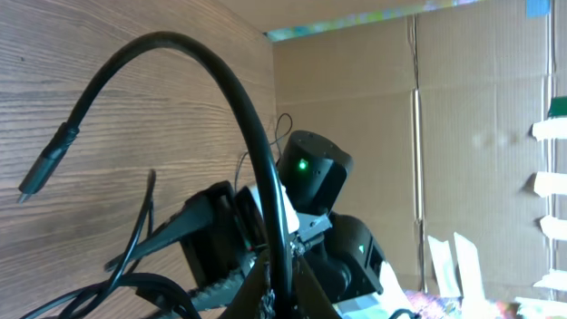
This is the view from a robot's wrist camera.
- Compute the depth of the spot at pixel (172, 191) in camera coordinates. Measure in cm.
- about 55.2 cm
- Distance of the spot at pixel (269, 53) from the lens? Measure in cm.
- about 97.3 cm
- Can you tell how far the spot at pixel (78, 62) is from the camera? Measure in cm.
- about 40.1 cm
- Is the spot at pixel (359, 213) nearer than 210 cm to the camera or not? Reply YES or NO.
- YES
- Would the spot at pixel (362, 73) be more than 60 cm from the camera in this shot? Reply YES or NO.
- YES
